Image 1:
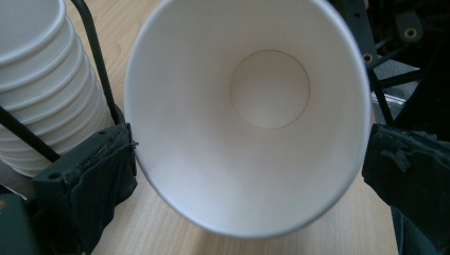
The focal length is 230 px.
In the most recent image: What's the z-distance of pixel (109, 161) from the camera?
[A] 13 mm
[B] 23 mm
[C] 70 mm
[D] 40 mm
[C]

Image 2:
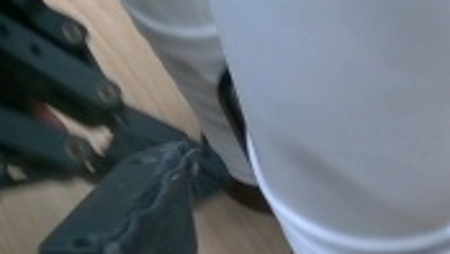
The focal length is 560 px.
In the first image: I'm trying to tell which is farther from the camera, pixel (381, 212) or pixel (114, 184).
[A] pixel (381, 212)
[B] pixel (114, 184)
[A]

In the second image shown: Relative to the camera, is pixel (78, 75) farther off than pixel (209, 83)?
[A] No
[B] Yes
[A]

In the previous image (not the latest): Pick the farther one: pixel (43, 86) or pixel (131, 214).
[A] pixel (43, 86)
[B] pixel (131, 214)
[B]

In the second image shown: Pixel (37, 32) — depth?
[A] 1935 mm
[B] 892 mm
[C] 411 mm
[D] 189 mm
[D]

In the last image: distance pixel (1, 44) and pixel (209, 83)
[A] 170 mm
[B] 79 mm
[B]

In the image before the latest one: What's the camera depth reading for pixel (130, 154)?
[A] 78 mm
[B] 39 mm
[A]

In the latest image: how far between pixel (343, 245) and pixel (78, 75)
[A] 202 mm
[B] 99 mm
[B]

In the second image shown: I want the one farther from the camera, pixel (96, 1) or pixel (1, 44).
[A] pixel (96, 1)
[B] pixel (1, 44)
[A]

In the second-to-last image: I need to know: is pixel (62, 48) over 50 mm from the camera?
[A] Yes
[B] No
[A]

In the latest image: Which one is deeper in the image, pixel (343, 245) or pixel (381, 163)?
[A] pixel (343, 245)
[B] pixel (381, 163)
[A]

